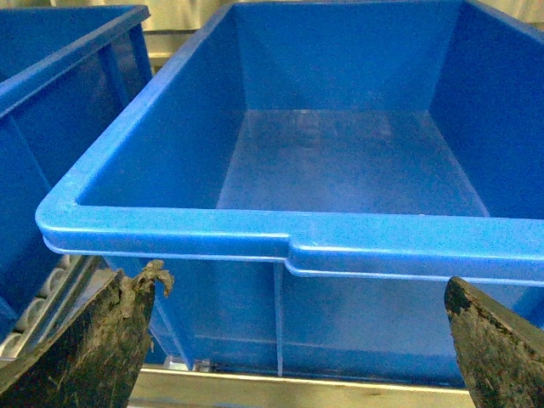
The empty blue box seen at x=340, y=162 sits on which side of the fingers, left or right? right
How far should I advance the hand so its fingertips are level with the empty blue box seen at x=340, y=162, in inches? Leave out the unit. 14.5
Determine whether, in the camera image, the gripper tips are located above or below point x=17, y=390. above
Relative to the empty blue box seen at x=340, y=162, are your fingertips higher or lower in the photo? lower
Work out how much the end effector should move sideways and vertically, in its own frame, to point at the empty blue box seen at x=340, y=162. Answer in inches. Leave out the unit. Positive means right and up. 3.4, -4.5
